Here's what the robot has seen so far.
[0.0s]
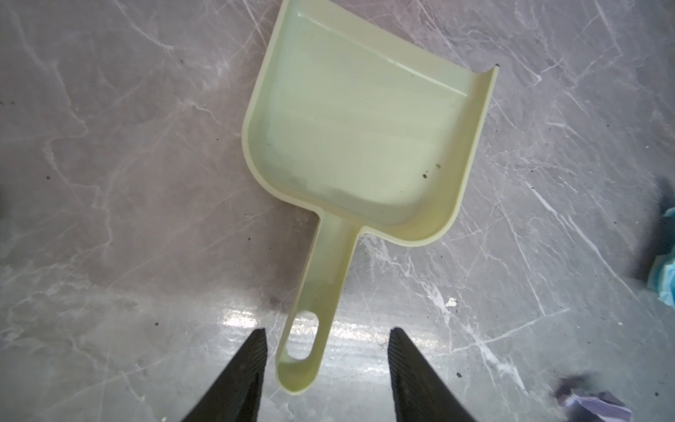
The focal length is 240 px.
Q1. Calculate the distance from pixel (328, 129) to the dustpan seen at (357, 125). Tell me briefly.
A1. Roughly 1.8 centimetres in a straight line.

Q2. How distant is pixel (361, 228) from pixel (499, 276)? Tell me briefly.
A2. Best guess: 11.2 centimetres.

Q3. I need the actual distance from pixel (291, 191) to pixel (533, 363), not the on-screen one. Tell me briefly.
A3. ~19.8 centimetres

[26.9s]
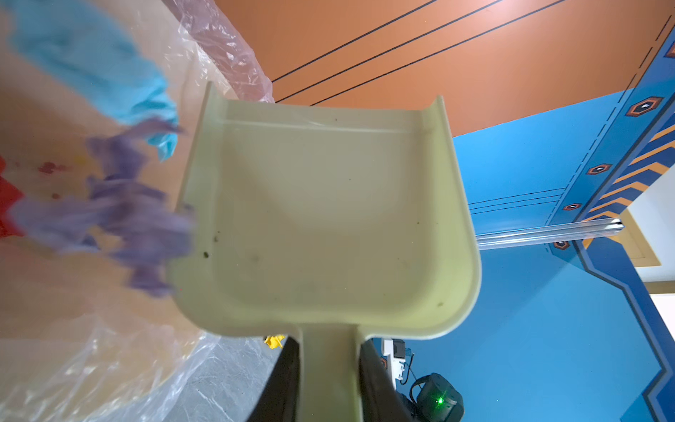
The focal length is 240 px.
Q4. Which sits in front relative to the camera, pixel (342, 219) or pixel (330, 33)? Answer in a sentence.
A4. The closer one is pixel (342, 219).

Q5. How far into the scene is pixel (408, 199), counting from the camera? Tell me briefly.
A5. 11.3 centimetres, roughly.

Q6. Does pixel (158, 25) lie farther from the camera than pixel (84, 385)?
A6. yep

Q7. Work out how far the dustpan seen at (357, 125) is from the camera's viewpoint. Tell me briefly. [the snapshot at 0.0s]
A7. Looks like 14.6 centimetres.

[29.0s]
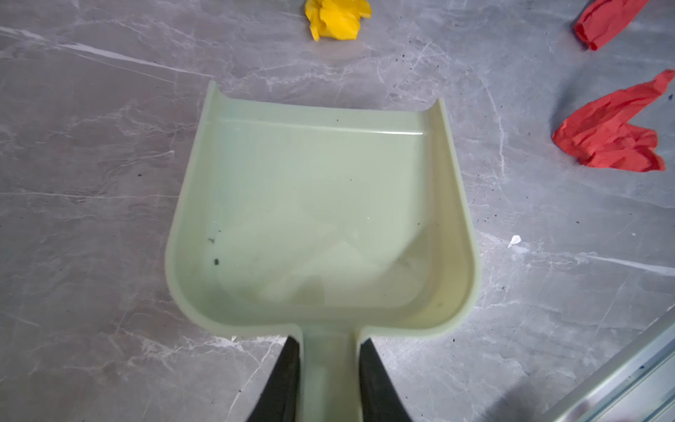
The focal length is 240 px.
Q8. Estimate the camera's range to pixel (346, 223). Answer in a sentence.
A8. That's 11.5 centimetres.

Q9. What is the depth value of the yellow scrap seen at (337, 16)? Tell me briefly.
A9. Estimated at 18.9 centimetres.

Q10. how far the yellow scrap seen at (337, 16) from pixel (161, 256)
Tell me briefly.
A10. ~23.3 centimetres

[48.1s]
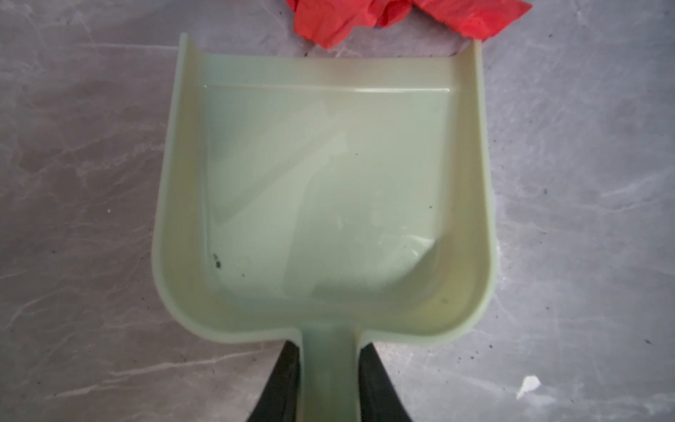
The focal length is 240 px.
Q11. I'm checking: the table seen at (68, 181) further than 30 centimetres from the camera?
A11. nope

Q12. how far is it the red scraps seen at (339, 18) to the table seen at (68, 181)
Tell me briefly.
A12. 15.5 centimetres

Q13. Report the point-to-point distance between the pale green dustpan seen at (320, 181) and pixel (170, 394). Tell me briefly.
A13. Best guess: 13.2 centimetres.

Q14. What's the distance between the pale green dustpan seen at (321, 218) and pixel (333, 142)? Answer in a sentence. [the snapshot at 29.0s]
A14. They're about 3.8 centimetres apart.

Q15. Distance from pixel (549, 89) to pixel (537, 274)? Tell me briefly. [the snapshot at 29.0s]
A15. roughly 15.3 centimetres

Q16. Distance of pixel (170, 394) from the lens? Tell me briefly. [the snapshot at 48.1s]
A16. 12.6 centimetres or so.

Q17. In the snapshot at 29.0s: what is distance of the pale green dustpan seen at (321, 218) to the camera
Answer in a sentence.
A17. It's 11.5 centimetres away.

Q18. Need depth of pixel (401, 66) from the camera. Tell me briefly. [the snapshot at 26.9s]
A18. Approximately 41.6 centimetres.

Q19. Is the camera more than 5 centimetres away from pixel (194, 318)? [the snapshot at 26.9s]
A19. yep

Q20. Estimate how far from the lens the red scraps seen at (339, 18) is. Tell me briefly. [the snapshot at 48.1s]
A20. 9.6 centimetres or so.

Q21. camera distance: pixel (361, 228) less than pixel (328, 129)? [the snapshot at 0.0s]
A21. yep

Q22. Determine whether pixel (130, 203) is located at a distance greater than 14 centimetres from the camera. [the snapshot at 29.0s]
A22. yep

